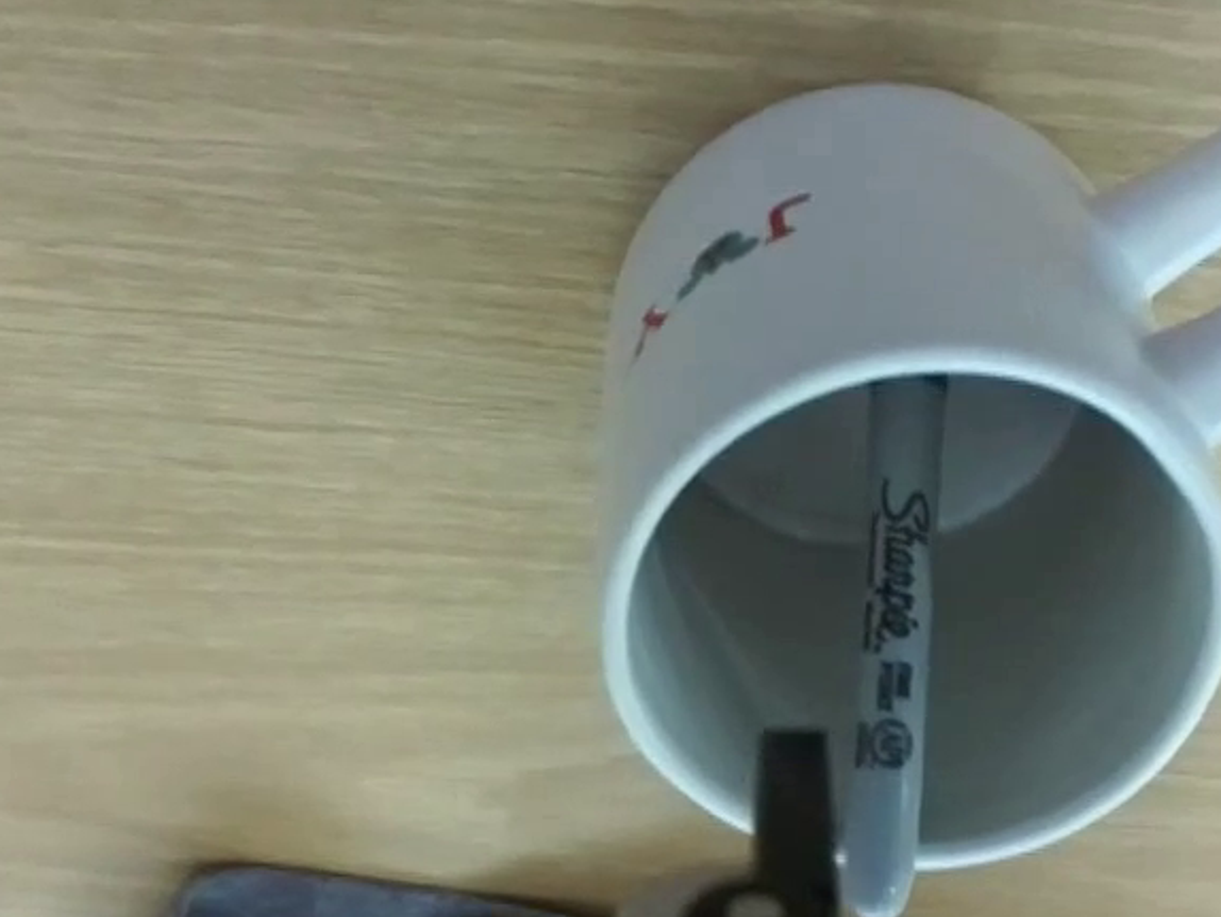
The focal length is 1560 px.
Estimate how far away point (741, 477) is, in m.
0.32
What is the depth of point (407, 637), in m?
0.33
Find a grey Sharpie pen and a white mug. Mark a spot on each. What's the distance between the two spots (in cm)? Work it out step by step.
Grey Sharpie pen: at (881, 805), depth ~ 23.6 cm
White mug: at (881, 241), depth ~ 21.9 cm
Gap in the image plane ~ 8.1 cm
Depth gap = 23.6 - 21.9 = 1.7 cm
Distance = sqrt(gap in the image plane**2 + depth gap**2) = sqrt(8.1**2 + 1.7**2) = 8.3 cm
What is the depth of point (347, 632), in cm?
33.3
